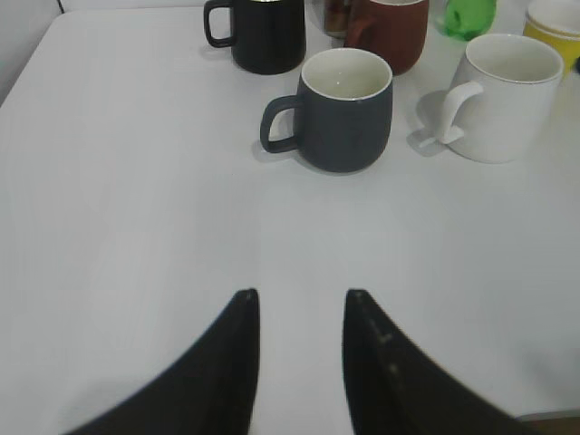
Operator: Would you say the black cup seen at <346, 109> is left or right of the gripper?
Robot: right
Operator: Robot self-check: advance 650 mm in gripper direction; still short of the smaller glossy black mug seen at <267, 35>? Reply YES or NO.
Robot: NO
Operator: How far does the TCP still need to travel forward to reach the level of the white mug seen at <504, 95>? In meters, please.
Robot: approx. 0.275 m
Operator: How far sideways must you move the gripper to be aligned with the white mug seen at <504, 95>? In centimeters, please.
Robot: 17.1 cm to the right
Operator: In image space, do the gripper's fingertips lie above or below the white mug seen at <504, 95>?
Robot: below
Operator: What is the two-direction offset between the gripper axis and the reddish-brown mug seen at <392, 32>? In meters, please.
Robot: 0.103 m to the right / 0.070 m up
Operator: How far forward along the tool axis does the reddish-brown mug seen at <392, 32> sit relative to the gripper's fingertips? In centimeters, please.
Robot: approx. 40.6 cm
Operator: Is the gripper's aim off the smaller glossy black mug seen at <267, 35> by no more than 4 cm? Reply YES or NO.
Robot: NO
